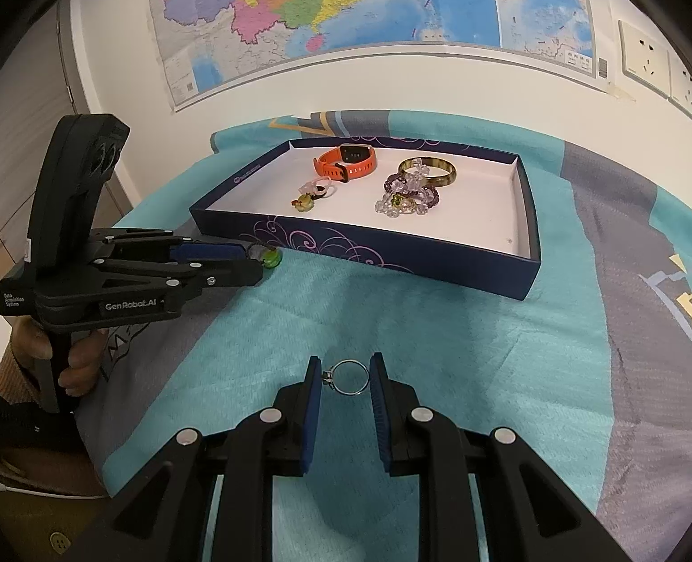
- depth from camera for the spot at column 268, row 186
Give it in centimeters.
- Approx. 30.1cm
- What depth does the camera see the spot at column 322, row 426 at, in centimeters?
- Approx. 11.6cm
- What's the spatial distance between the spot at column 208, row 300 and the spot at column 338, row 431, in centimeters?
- Approx. 13.7cm
